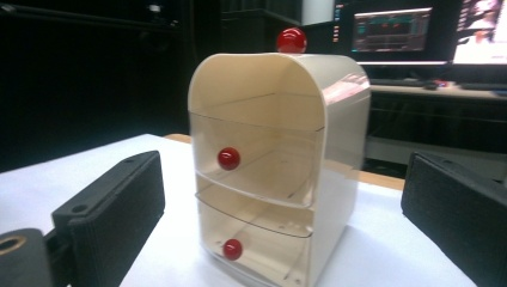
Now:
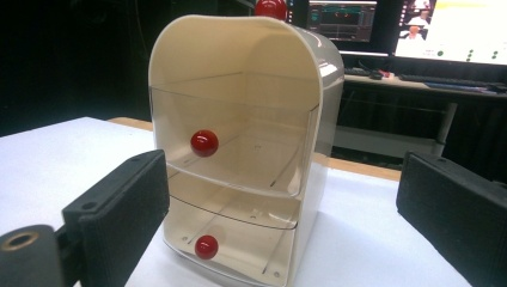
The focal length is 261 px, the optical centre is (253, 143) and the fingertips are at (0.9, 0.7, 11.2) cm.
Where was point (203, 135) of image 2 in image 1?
[228, 152]
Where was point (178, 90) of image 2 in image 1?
[212, 113]
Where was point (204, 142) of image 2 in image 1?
[228, 158]
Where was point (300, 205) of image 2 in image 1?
[313, 215]
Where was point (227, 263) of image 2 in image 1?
[253, 267]
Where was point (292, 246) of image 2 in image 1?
[308, 254]
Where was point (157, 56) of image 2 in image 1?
[195, 87]
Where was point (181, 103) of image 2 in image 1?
[214, 124]
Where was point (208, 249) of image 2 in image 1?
[233, 251]
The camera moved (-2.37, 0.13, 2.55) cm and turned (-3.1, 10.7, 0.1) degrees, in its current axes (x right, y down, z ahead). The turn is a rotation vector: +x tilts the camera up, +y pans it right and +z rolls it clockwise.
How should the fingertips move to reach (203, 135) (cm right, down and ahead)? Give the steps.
In image 1: (228, 152)
Lens distortion: small
Corrected for the turn = (228, 152) rotated by (3.1, -10.7, -0.1) degrees = (177, 138)
Disparity in x = 177 - 203 = -26 px
Pixels from centre = 177 - 253 = -76 px
Depth = (focal length · move right - pixels from centre · move ahead) / disparity = (261 · (-2.37) - (-76) · 2.55) / (-26) = (-618.57 - (-193.8)) / (-26) = -424.77 / (-26) = 16.3 cm
Right of the camera = (x - centre x) · depth / focal length = (203 - 253) · 16.3 / 261 = -3.1 cm
Down from the camera = (y - centre y) · depth / focal length = (135 - 143) · 16.3 / 261 = -0.5 cm
Offset = (right, down, depth) - fingertips = (-3.1, -0.5, 16.3) - (0.9, 0.7, 11.2) = (-4.0, -1.2, 5.1) cm
Between the fingers? no
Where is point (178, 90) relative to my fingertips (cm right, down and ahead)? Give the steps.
In image 1: (212, 113)
Lens distortion: small, but the shift is too small to rely on once the turn is undone
Depth by eye ≈ 22.3 cm
Right of the camera = (x - centre x) · depth / focal length = (178 - 253) · 22.3 / 261 = -6.4 cm
Down from the camera = (y - centre y) · depth / focal length = (90 - 143) · 22.3 / 261 = -4.5 cm
Offset = (right, down, depth) - fingertips = (-6.4, -4.5, 22.3) - (0.9, 0.7, 11.2) = (-7.3, -5.2, 11.1) cm
Between the fingers? no
